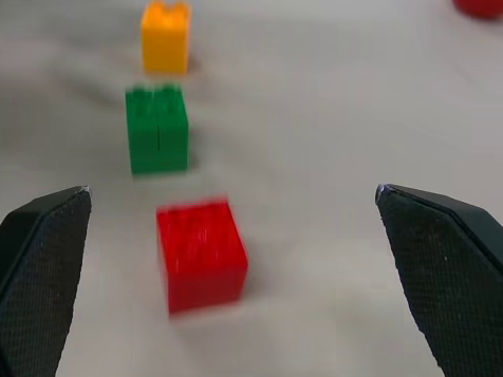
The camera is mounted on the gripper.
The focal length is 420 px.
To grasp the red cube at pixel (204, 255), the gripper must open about 2.9 cm.
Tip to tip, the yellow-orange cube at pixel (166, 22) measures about 4.5 cm.
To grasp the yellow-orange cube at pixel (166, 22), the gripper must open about 3.0 cm.
